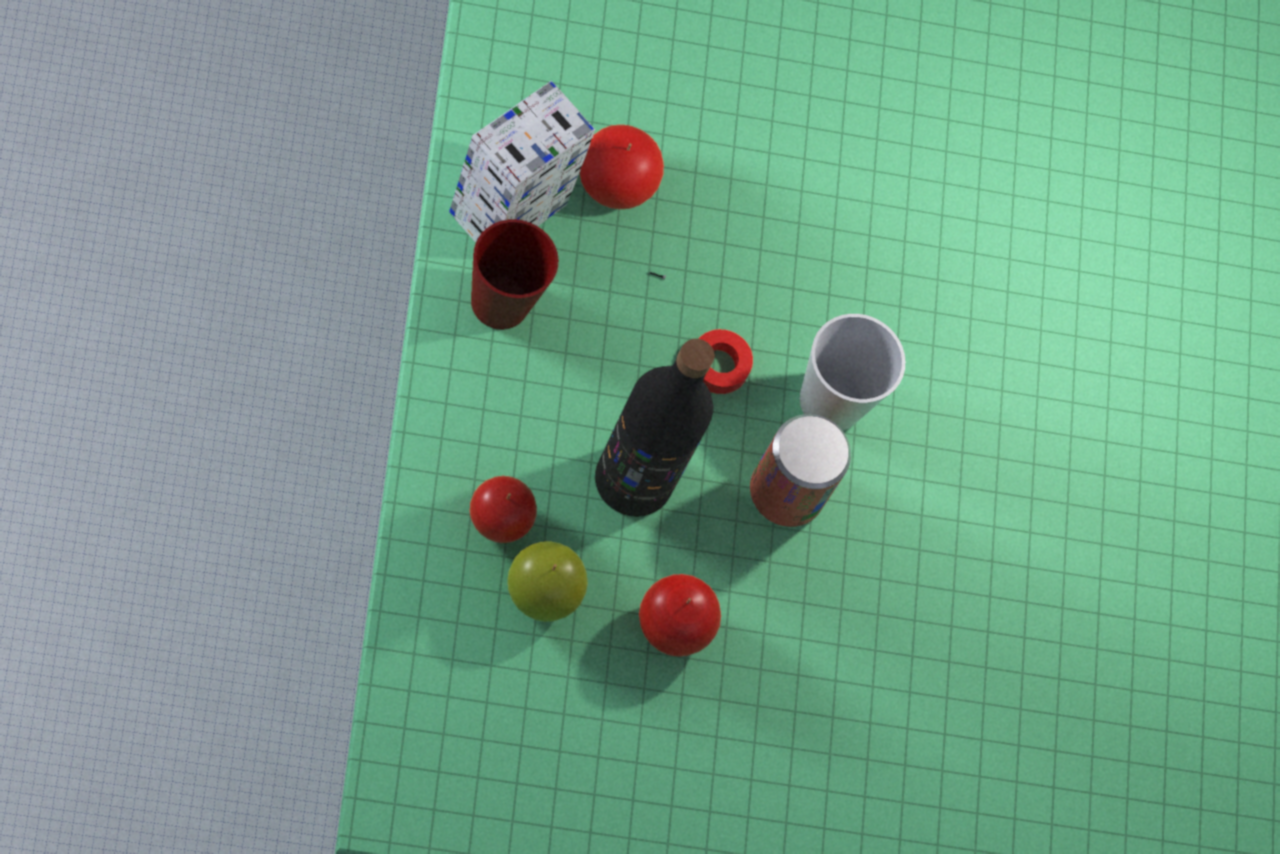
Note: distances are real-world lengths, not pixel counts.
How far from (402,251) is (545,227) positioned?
39.92 inches

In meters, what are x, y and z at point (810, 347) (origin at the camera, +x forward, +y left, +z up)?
(3.310, -0.165, 0.077)

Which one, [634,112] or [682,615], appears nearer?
[682,615]

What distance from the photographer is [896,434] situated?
3292mm

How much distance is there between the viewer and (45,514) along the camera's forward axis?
4082 mm

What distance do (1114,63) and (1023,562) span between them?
56.4cm

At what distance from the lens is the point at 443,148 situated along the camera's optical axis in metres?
3.318

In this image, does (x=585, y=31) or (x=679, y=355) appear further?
(x=585, y=31)

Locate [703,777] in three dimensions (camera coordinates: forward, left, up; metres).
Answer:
(3.126, -0.058, -0.321)

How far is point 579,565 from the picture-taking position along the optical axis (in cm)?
311.9

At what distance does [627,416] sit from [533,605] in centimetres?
19.7

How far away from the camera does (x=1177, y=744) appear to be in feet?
10.580

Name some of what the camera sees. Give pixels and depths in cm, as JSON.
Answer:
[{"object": "can", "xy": [800, 470], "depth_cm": 313.8}, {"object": "bottle", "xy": [657, 433], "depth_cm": 303.4}]

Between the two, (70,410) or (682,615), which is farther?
(70,410)

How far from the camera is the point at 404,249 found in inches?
169.28

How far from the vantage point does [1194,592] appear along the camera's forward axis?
129.44 inches

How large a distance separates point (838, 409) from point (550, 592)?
335mm

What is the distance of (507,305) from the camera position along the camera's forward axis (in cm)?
318.3
